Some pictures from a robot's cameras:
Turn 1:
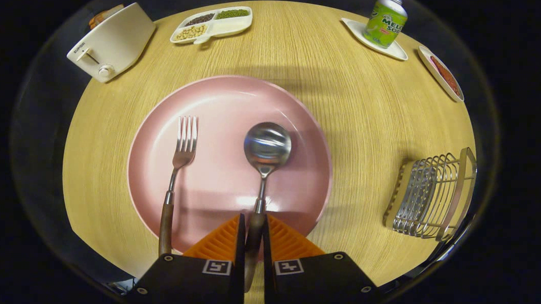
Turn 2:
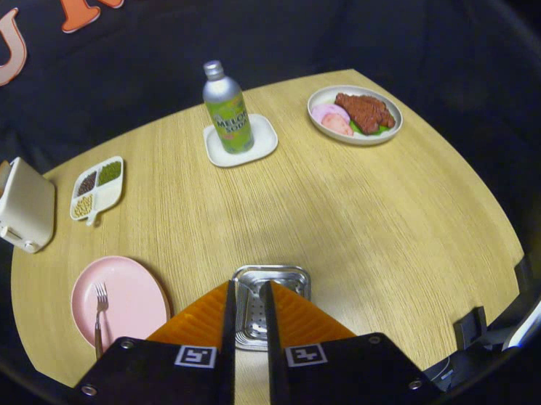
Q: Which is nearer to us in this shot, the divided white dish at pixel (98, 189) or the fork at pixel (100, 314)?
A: The fork.
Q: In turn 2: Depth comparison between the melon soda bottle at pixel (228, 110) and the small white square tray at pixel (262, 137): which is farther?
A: The small white square tray.
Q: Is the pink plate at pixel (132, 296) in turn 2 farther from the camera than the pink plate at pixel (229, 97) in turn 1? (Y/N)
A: Y.
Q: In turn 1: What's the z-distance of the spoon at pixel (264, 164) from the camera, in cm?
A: 15 cm.
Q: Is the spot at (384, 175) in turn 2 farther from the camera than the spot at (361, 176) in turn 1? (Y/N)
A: Y.
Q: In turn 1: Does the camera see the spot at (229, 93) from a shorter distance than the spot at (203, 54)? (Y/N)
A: Y.
